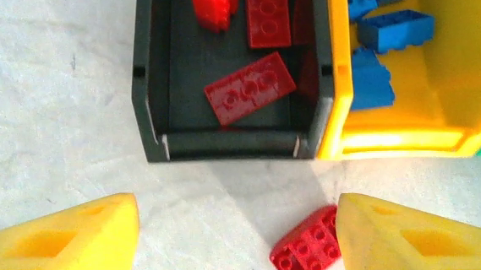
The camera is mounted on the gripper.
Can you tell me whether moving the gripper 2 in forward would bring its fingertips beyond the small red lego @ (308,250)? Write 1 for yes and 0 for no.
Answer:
0
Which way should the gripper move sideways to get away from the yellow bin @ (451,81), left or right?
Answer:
Left.
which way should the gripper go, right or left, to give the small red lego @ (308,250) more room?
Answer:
Left.
